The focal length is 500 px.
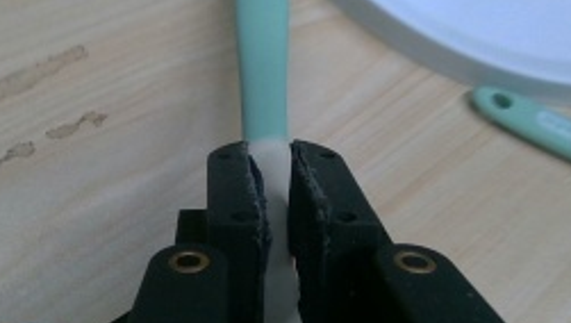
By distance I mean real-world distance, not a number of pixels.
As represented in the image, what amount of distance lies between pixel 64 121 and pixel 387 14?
0.12m

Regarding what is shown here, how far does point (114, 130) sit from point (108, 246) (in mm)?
37

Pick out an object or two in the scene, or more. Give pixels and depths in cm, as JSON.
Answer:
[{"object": "teal handle", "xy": [262, 39], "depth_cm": 12.4}]

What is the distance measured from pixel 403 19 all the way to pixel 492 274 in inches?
3.55

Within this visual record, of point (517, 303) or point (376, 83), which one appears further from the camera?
point (376, 83)

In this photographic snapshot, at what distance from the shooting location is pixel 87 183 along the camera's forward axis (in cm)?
13.8

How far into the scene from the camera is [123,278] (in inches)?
5.07

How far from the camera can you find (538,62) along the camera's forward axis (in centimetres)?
18.6

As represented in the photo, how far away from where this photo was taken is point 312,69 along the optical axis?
0.18 meters

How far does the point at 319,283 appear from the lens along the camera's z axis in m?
0.08

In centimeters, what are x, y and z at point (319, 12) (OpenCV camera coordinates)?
(1.2, -5.7, 19.0)

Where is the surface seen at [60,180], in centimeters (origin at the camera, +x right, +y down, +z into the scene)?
(-6.5, 0.6, 13.7)

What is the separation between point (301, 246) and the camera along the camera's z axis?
3.53 inches

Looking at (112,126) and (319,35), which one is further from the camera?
(319,35)

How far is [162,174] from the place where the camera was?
0.14 m

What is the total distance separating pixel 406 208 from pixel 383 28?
69mm

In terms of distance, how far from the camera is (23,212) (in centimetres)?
13.0

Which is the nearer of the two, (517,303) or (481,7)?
(517,303)
